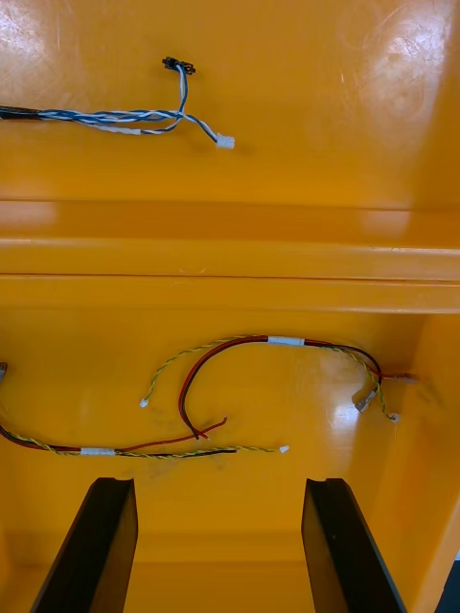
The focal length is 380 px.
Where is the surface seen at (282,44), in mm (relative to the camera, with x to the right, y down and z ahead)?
(28, -123, 176)

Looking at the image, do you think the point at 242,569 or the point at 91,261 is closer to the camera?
the point at 91,261

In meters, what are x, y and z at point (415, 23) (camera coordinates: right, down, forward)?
(0.091, -0.133, 0.176)

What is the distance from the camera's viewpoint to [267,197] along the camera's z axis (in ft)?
0.67

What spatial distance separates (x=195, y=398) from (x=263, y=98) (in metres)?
0.18

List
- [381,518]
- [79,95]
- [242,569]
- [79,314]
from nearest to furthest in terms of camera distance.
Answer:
[79,95]
[79,314]
[381,518]
[242,569]

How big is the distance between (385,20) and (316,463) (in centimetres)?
27.5

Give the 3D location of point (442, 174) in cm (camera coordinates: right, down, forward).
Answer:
(12.1, -7.2, 20.5)

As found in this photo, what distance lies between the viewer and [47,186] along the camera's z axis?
7.78 inches

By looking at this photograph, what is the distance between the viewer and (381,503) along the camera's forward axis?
0.30m

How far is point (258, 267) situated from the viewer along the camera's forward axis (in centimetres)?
15.4

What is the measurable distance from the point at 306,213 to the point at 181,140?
2.92 inches

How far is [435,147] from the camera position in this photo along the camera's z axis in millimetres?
199

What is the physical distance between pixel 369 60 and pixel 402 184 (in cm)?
6.4

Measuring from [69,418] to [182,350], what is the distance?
94 millimetres

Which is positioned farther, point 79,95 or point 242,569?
point 242,569

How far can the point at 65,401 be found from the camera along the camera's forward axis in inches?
9.89

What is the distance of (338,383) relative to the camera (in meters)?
0.26

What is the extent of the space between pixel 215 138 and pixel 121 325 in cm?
12.0

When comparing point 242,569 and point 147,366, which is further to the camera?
point 242,569

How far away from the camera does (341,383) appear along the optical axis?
25.6 centimetres

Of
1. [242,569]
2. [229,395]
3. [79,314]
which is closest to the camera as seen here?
[79,314]

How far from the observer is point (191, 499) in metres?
0.29
